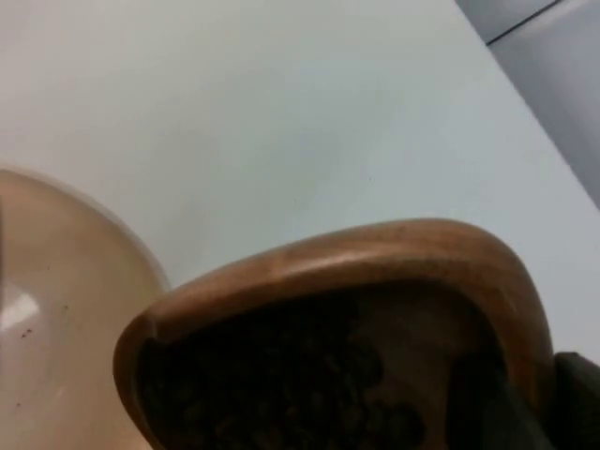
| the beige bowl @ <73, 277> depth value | 13.5 inches |
